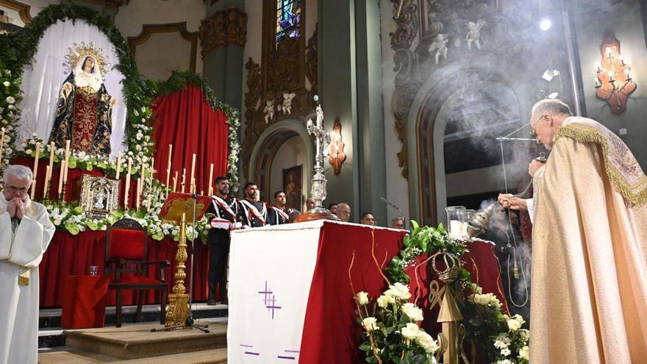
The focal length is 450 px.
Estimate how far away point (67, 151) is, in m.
5.82
